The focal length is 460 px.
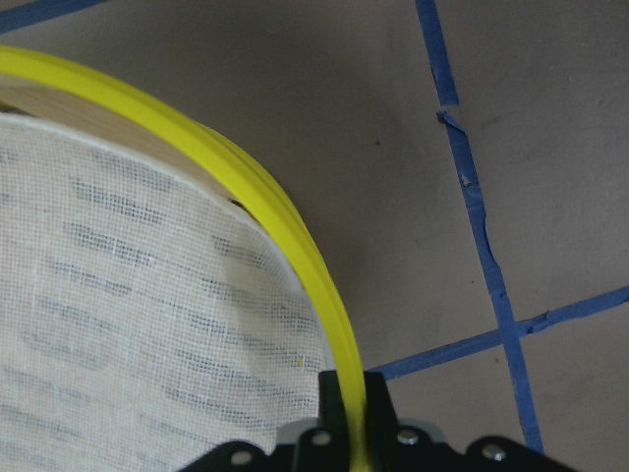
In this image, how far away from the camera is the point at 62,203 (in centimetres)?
15.7

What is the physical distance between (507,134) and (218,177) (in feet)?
0.614

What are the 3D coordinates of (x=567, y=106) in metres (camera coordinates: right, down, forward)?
(0.136, -0.070, 0.247)

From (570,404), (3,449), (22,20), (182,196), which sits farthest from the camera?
(570,404)

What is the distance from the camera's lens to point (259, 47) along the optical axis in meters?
0.234

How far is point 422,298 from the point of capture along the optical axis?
0.259 metres

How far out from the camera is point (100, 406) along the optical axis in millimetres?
173

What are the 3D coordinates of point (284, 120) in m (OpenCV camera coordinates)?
(-0.017, -0.061, 0.240)

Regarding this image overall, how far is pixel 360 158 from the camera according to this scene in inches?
9.65

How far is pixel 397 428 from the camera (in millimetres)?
118

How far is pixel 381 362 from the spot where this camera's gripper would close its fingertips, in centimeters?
10.7

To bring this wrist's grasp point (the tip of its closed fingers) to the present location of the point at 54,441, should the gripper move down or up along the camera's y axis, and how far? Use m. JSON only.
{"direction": "down", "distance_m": 0.021}

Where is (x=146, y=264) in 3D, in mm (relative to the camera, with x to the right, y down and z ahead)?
(-60, 10, 163)

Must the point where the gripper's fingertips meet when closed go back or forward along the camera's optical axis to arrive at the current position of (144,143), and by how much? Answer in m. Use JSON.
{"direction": "back", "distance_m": 0.020}

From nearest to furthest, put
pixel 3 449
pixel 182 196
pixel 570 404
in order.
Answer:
pixel 182 196 < pixel 3 449 < pixel 570 404

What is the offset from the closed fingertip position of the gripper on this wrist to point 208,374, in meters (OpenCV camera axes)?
(-0.052, -0.007, 0.009)

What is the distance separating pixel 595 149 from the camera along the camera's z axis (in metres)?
0.252

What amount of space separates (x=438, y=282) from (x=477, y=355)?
0.050m

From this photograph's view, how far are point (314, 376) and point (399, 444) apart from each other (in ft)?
0.180

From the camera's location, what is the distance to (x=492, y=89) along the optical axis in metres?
0.244

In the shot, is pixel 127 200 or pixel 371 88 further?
pixel 371 88

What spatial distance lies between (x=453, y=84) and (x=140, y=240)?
0.177m

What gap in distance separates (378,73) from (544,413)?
0.221m

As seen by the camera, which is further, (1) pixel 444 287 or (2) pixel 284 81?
(1) pixel 444 287

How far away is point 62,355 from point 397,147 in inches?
7.18

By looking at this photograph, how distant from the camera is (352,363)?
0.424 feet

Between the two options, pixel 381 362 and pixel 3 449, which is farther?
pixel 381 362
